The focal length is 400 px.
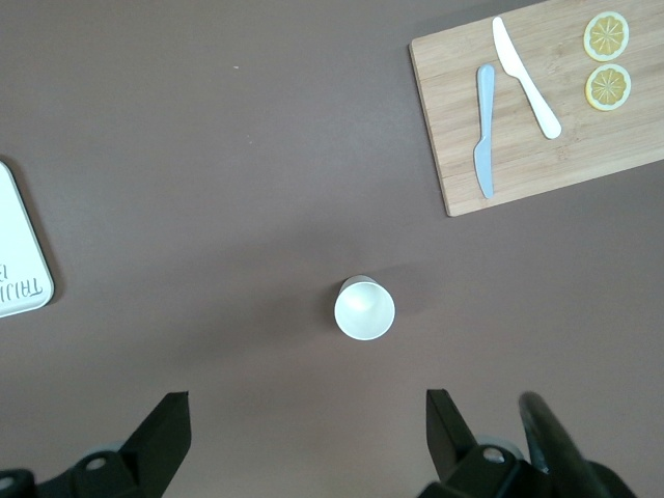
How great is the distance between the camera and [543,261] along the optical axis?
0.58 m

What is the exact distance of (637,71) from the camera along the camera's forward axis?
0.53 metres

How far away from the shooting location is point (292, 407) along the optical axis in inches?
24.27

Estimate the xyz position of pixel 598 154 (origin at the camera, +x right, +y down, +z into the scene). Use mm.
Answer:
(363, -133, 547)

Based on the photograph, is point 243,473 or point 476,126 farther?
point 243,473

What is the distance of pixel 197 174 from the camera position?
21.88 inches

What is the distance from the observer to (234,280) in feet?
1.91

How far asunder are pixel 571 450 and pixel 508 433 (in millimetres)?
599

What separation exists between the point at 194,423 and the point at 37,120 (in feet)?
1.60

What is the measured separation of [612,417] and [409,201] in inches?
18.74

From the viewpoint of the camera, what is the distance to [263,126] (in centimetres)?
54.6

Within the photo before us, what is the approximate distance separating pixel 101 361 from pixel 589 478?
663 mm

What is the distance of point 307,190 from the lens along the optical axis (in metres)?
0.56

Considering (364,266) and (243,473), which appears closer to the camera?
(364,266)

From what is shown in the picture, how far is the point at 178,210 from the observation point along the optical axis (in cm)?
56.4

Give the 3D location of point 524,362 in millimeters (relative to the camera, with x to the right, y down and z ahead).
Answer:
(291, 171, 610)

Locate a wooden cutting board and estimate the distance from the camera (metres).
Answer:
[581,145], 0.545 metres

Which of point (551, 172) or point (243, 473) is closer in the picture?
point (551, 172)
